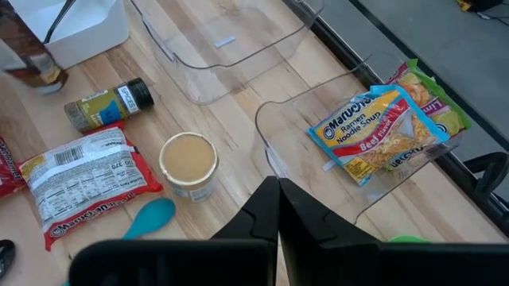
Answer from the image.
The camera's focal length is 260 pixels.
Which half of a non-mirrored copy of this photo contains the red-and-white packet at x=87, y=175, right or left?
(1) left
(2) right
(1) left
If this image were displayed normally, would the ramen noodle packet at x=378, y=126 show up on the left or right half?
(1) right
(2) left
(1) right
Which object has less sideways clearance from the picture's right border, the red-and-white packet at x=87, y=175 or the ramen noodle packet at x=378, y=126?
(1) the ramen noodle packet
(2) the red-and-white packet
(1) the ramen noodle packet
